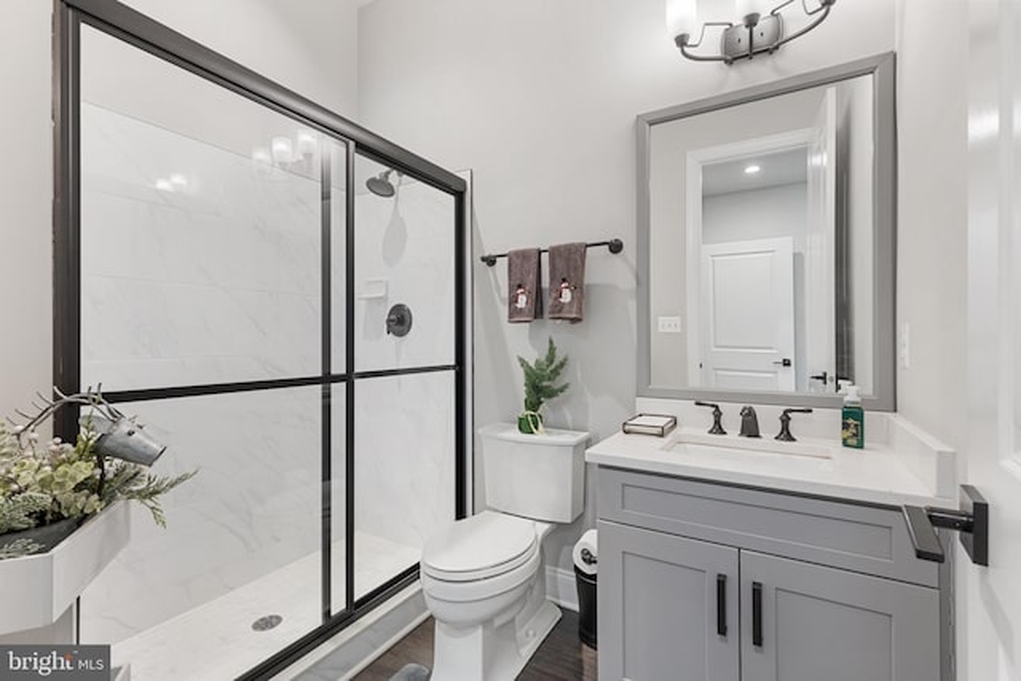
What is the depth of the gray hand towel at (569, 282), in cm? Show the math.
Endpoints: (567, 243), (566, 321)
Real size: about 32.2 cm
Size in the image = sqrt((567 - 566)^2 + (321 - 243)^2) = 78 px
Focal length: about 480 px
Distance = focal length * real size / size in the image = 480 * 32.2 / 78 = 198.2 cm
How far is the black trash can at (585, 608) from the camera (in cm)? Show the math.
Endpoints: (585, 572), (590, 648)
Real size: about 28.6 cm
Size in the image = sqrt((590 - 585)^2 + (648 - 572)^2) = 76 px
Distance = focal length * real size / size in the image = 480 * 28.6 / 76 = 180.6 cm
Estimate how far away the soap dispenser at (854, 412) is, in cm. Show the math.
Endpoints: (852, 383), (851, 448)
Real size: about 20.3 cm
Size in the image = sqrt((852 - 851)^2 + (448 - 383)^2) = 65 px
Distance = focal length * real size / size in the image = 480 * 20.3 / 65 = 149.9 cm
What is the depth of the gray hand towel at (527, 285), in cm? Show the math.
Endpoints: (524, 248), (524, 322)
Real size: about 32.5 cm
Size in the image = 322 - 248 = 74 px
Distance = focal length * real size / size in the image = 480 * 32.5 / 74 = 210.8 cm
